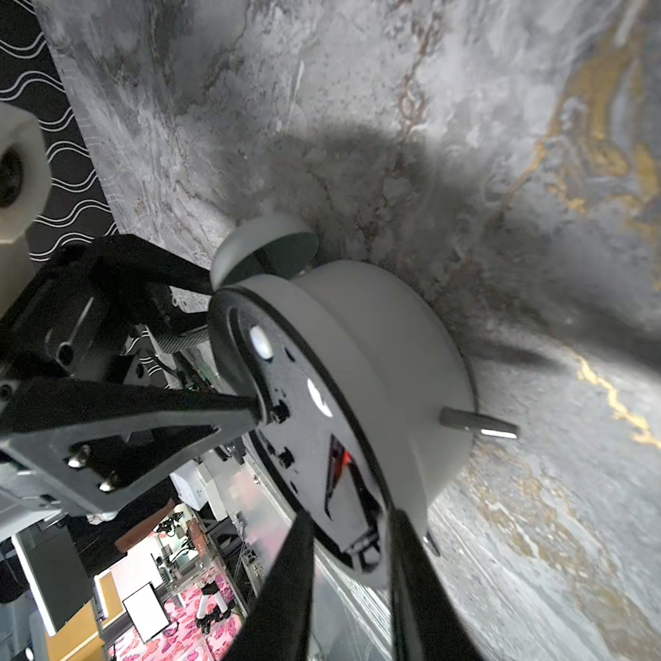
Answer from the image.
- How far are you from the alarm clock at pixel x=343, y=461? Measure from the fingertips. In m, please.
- 0.022 m
